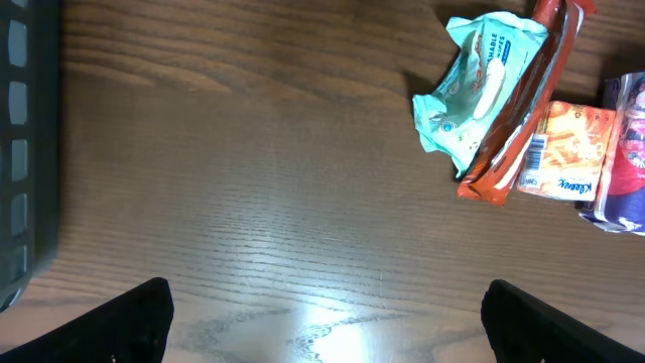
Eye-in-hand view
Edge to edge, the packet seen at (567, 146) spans 2.2 in.
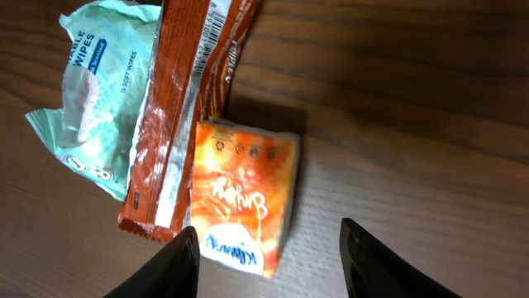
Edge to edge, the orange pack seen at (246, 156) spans 2.0 in.
